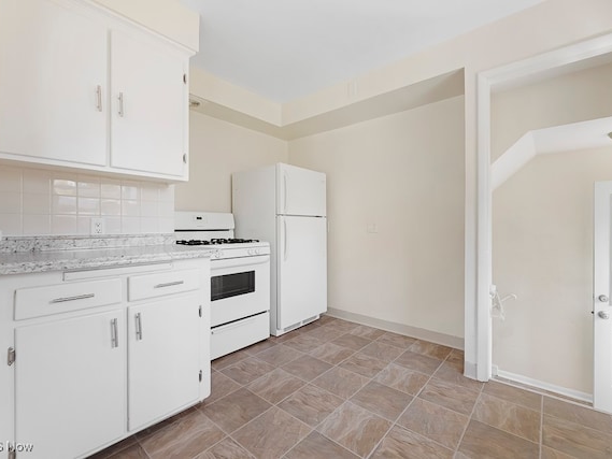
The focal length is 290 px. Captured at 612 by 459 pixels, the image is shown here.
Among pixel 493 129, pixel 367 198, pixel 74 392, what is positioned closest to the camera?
pixel 74 392

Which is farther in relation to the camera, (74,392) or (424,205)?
(424,205)

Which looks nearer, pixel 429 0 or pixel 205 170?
pixel 429 0

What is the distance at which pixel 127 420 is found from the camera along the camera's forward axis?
4.72 feet

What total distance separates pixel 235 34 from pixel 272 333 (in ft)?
8.56

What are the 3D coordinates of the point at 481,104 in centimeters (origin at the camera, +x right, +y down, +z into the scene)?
(125, -88, 198)

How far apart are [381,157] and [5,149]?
282 centimetres

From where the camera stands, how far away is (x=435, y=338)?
2.67 metres

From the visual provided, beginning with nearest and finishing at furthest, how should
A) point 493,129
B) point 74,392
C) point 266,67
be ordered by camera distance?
point 74,392
point 493,129
point 266,67

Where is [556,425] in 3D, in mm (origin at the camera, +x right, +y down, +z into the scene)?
(1370, 1067, 1509)

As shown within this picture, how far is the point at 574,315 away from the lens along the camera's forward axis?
8.74ft

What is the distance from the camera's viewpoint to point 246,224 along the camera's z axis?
312 cm

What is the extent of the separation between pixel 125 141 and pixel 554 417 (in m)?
2.95

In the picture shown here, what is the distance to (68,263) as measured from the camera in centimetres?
126

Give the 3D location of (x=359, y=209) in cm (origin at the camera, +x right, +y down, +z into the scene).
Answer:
(62, -24, 325)

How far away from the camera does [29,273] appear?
1187 millimetres

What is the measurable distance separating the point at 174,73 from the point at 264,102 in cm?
137

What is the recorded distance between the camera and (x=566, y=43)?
170cm

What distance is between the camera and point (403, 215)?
2.91 meters

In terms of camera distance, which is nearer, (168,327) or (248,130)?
(168,327)

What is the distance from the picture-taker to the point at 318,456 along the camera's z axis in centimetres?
137

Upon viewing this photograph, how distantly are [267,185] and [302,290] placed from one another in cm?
116

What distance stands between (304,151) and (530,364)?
3448 millimetres
